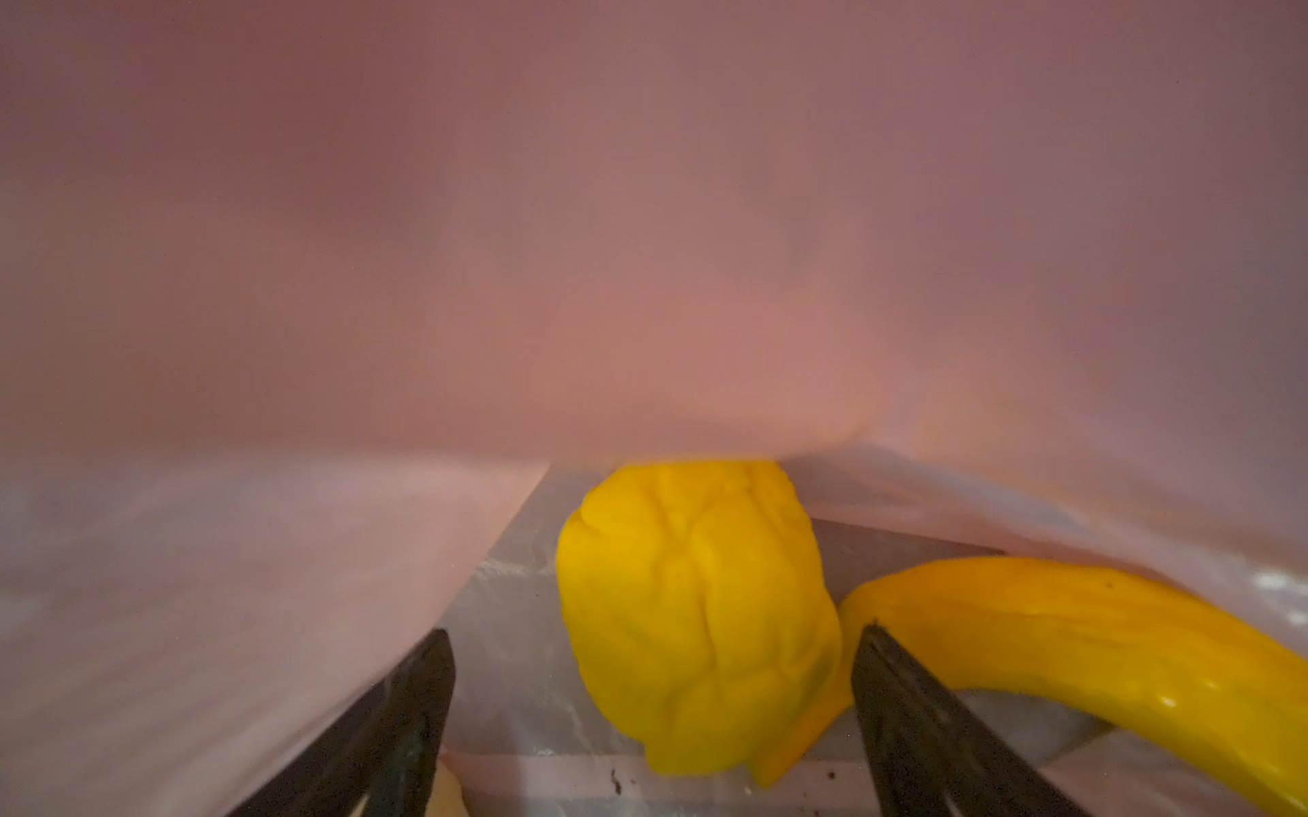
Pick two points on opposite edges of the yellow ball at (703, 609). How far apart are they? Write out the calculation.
True size ≈ 5.4 cm
Endpoints: (573, 647), (822, 576)
Size in pixels = √((822 - 573)² + (647 - 576)²) = 259 px
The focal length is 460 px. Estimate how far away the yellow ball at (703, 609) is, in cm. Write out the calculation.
Distance = focal length × true size / size in pixels = 460 × 5.4 / 259 = 9.6 cm
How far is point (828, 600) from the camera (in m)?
0.099
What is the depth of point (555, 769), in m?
0.129
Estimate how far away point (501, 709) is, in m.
0.138
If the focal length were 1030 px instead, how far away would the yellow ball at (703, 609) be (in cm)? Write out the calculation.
Distance = focal length × true size / size in pixels = 1030 × 5.4 / 259 = 21.5 cm
